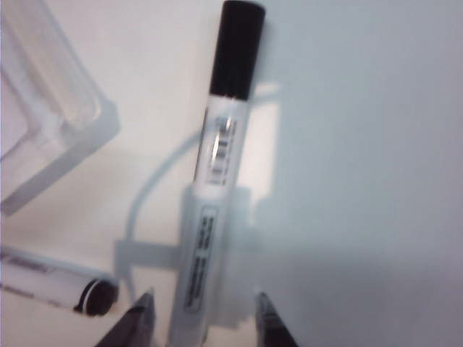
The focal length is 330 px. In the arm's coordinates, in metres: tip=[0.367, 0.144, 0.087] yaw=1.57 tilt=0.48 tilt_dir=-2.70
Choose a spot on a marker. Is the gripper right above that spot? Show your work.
Marker: at (27, 277)
Spot straight below the gripper: (239, 248)
Error right in the image ≈ -0.095 m
Error up in the image ≈ -0.019 m
Image right, in the arm's axes = (cos(yaw), sin(yaw)) = (cos(1.57), sin(1.57)) = (0.001, 1.000)
Image up, in the arm's axes = (-sin(yaw), cos(yaw)) = (-1.000, 0.001)
Move = error right × image right + error up × image up = -0.095 × (0.001, 1.000) + (-0.019) × (-1.000, 0.001) = (0.019, -0.095) m
Target = tip + move = (0.367, 0.144) + (0.019, -0.095) = (0.386, 0.049) m
Length of the move = √(0.019² + (-0.095)²) = 0.097 m
Lined up (within 0.02 m)? 0.097 ≥ 0.02, so no
